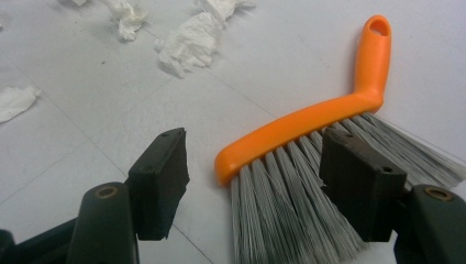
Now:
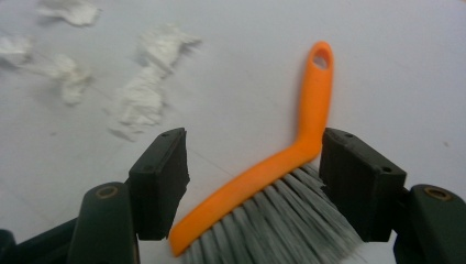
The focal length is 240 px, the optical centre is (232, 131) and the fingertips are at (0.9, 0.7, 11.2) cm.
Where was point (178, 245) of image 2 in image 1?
[223, 172]
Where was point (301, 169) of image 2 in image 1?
[361, 117]
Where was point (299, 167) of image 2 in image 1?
[358, 115]
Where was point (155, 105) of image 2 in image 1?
[209, 46]
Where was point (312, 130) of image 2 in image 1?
[371, 83]
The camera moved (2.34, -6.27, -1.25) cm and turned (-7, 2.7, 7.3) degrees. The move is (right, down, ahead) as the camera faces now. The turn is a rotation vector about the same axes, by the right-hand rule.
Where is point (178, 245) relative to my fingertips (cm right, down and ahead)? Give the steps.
In image 1: (223, 172)
Lens distortion: small
Without the rotation = (223, 172) rotated by (7, -2.7, -7.3) degrees = (215, 144)
Parallax in y = 144 − 245 = -101 px
Pixels from centre = 144 − 131 = 13 px
Depth = (focal length × move down − pixels from centre × move ahead) ÷ parallax = (240 × (-6.27) − 13 × (-1.25)) ÷ (-101) = (-1504.8 − (-16.25)) ÷ (-101) = -1488.55 ÷ (-101) = 14.7 cm
Right of the camera = (x − centre x) × depth ÷ focal length = (178 − 232) × 14.7 ÷ 240 = -3.3 cm
Down from the camera = (y − centre y) × depth ÷ focal length = (245 − 131) × 14.7 ÷ 240 = 7.0 cm
Offset = (right, down, depth) − fingertips = (-3.3, 7.0, 14.7) − (0.9, 0.7, 11.2) = (-4.2, 6.3, 3.5) cm
Would the fingertips close on that exact spot? no
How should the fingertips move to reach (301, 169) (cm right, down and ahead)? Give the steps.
In image 1: (361, 117)
Lens distortion: small
Without the rotation = (361, 117) rotated by (7, -2.7, -7.3) degrees = (344, 72)
Parallax in y = 72 − 169 = -97 px
Pixels from centre = 72 − 131 = -59 px
Depth = (focal length × move down − pixels from centre × move ahead) ÷ parallax = (240 × (-6.27) − (-59) × (-1.25)) ÷ (-97) = (-1504.8 − 73.75) ÷ (-97) = -1578.55 ÷ (-97) = 16.3 cm
Right of the camera = (x − centre x) × depth ÷ focal length = (301 − 232) × 16.3 ÷ 240 = 4.7 cm
Down from the camera = (y − centre y) × depth ÷ focal length = (169 − 131) × 16.3 ÷ 240 = 2.6 cm
Offset = (right, down, depth) − fingertips = (4.7, 2.6, 16.3) − (0.9, 0.7, 11.2) = (3.8, 1.9, 5.1) cm
Would the fingertips close on that exact spot? no
